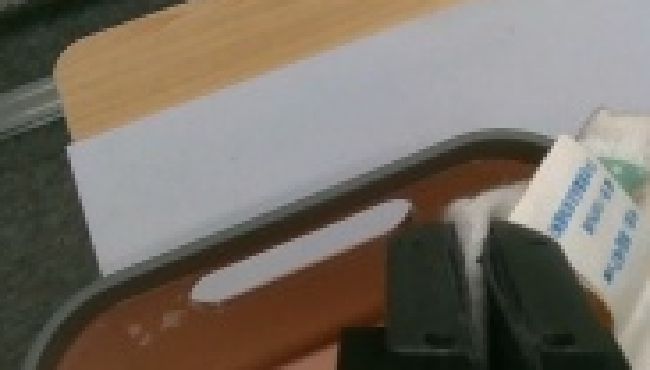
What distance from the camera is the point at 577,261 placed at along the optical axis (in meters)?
0.12

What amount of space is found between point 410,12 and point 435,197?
0.21 meters

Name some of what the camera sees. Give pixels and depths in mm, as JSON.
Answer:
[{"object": "white tag", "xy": [584, 222], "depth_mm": 131}]

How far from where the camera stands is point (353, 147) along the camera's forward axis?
1.243 ft

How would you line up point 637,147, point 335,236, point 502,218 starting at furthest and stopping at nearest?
point 335,236
point 637,147
point 502,218

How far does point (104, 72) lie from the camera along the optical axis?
457mm

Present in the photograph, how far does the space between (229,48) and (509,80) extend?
16.4 cm

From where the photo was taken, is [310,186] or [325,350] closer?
[325,350]

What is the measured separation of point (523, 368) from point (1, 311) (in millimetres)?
1097

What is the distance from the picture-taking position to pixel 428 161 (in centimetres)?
26.1

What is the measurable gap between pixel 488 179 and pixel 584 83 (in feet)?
0.46

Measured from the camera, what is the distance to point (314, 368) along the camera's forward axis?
0.31 metres

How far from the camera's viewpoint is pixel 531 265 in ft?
0.33

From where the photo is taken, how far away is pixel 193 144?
0.39 m

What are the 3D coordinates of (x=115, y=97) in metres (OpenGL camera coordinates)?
(-0.115, 0.048, -0.445)

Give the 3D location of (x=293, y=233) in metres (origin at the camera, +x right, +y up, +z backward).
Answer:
(-0.010, -0.016, -0.259)

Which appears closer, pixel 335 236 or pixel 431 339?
pixel 431 339

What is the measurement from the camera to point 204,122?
399 mm
